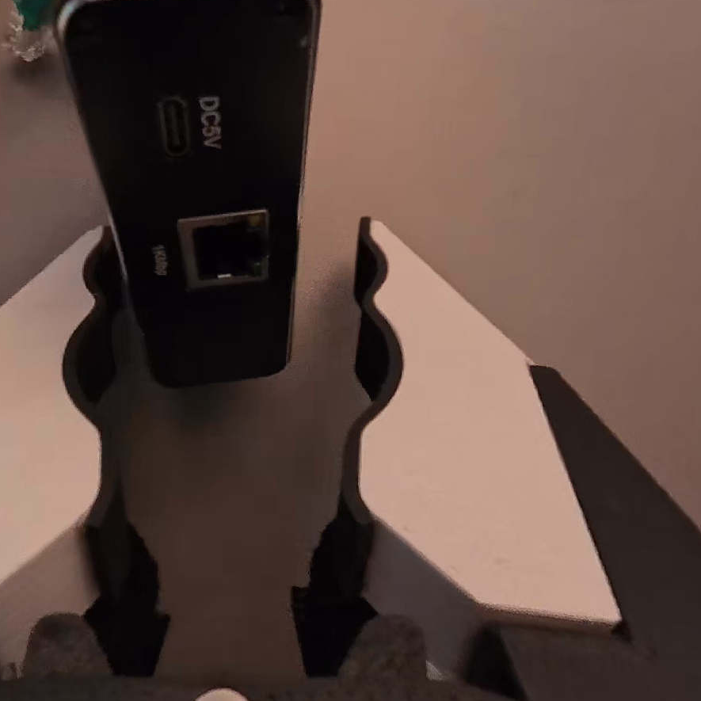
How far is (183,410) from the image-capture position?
0.493 ft

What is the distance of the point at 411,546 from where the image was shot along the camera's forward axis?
0.237 ft

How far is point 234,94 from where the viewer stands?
0.229 feet

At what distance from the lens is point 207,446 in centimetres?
15.1

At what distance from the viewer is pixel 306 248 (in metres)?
0.162

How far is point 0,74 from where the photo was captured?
14.9 centimetres
